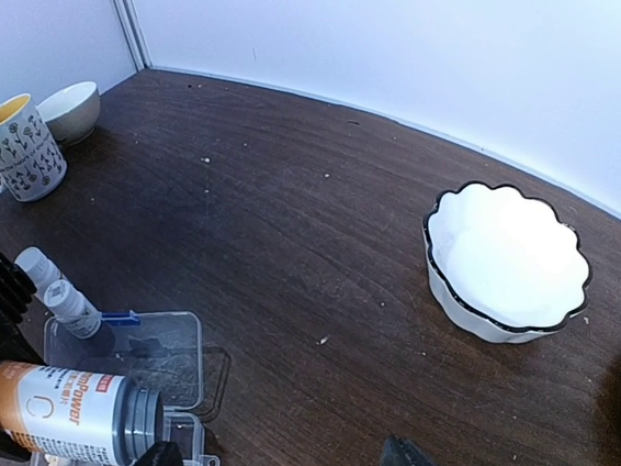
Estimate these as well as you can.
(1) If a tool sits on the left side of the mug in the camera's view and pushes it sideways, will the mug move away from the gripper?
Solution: no
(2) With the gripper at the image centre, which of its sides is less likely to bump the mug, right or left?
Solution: right
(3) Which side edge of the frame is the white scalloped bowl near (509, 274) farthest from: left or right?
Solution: left
